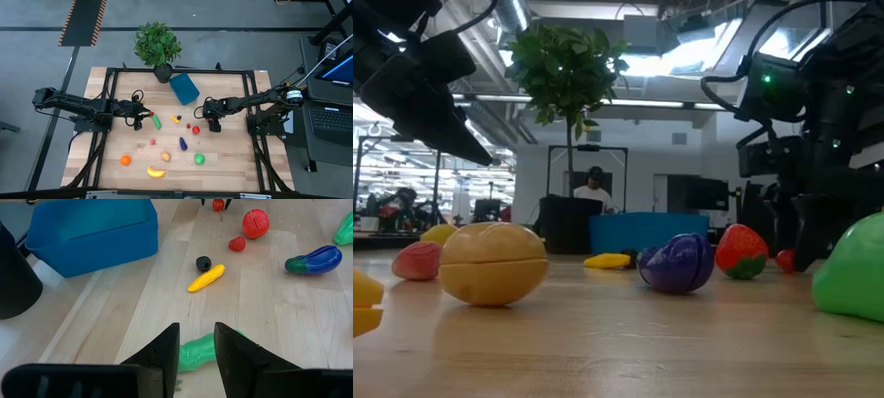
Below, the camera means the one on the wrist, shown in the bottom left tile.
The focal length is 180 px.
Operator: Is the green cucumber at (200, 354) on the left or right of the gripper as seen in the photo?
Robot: right
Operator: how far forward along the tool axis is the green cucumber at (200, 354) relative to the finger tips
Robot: 6 centimetres
